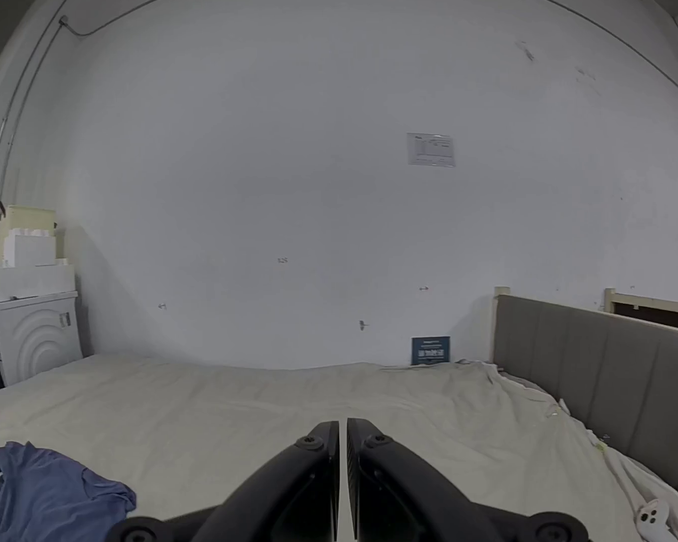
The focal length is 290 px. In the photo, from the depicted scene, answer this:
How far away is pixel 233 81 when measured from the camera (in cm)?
121.1

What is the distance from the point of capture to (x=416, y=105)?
3.923 feet

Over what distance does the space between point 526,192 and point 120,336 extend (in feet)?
7.367

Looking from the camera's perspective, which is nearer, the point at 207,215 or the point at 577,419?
the point at 577,419

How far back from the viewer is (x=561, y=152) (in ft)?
3.819

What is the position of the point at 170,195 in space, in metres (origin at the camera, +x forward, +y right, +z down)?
(1.228, -0.829, -0.387)

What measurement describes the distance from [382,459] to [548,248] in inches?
59.62

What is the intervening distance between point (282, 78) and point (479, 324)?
1511 mm

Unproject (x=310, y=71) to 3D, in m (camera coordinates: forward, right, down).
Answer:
(1.204, -0.145, -1.000)

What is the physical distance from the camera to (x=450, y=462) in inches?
18.45

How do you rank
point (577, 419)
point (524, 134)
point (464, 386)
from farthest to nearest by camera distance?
1. point (524, 134)
2. point (464, 386)
3. point (577, 419)

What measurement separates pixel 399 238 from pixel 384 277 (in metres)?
0.179

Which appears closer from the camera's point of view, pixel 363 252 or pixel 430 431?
pixel 430 431

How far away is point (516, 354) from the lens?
0.865 m

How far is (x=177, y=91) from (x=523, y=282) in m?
2.048

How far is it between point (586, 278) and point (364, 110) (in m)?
1.437

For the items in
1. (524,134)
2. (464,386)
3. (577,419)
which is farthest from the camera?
(524,134)

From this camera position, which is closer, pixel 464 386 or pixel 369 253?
pixel 464 386

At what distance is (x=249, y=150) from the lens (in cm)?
121.4

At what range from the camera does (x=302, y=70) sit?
3.953 ft

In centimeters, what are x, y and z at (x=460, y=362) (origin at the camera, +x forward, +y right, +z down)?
(111.0, 52.5, 38.7)

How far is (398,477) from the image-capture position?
6.0 centimetres

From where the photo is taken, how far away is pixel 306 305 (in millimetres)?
1208
